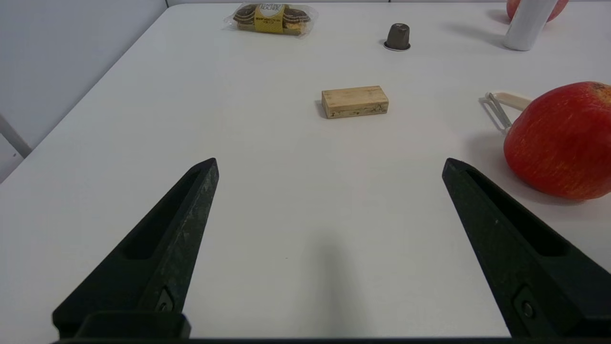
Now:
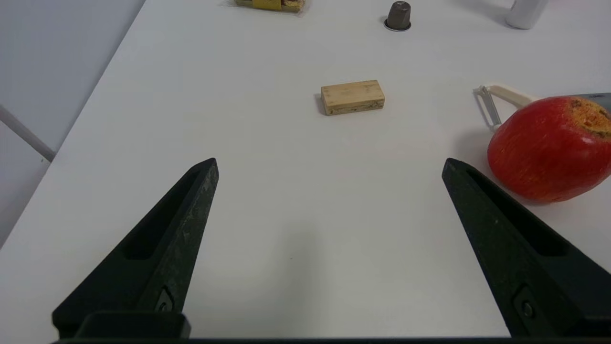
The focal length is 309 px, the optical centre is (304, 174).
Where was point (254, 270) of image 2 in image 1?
[243, 270]
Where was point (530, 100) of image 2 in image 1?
hidden
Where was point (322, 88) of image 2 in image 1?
[323, 92]
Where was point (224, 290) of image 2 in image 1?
[205, 293]
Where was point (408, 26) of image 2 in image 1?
[408, 46]
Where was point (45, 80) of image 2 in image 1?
[33, 74]
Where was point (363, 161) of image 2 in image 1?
[368, 160]
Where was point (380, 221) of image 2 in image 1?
[390, 219]
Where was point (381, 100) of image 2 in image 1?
[384, 103]
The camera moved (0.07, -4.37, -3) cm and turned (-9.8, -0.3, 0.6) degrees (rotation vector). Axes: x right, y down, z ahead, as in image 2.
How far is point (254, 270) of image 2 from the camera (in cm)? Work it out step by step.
In image 1: (243, 270)
Lens distortion: small
Without the rotation = (243, 270) rotated by (9.8, 0.3, -0.6) degrees = (248, 215)
Shift in y = 215 - 270 = -55 px
Pixels from centre = 215 - 174 = 41 px
Depth = (focal length * move down - pixels from centre * move ahead) / shift = (309 * (-4.37) - 41 * (-3)) / (-55) = (-1350.33 - (-123)) / (-55) = -1227.33 / (-55) = 22.3 cm
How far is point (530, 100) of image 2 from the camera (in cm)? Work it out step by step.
In image 1: hidden, so can't triangulate
Depth by eye ≈ 30.8 cm
